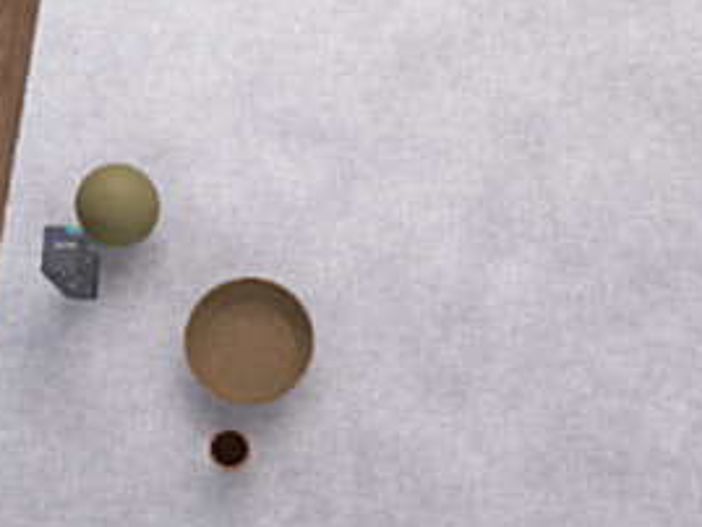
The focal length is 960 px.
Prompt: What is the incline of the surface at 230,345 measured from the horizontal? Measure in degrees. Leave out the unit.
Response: 0

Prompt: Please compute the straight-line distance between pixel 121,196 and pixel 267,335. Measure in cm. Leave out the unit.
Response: 16.6

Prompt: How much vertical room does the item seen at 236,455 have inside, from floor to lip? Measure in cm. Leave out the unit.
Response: 5.1

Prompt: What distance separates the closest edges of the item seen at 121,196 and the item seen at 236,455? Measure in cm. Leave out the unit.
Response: 17.3

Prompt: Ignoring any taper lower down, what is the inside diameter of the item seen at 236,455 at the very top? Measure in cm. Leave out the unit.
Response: 2.8

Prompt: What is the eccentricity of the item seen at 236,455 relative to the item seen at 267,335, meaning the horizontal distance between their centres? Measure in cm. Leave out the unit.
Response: 9.1

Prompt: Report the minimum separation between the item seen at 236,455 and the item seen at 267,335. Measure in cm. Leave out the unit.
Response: 2.1

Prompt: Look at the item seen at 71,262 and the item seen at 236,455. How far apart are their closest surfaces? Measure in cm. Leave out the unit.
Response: 15.8

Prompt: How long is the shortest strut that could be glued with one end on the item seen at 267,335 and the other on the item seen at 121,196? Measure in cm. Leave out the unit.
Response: 6.9

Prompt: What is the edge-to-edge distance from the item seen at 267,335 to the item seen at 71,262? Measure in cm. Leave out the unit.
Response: 8.3

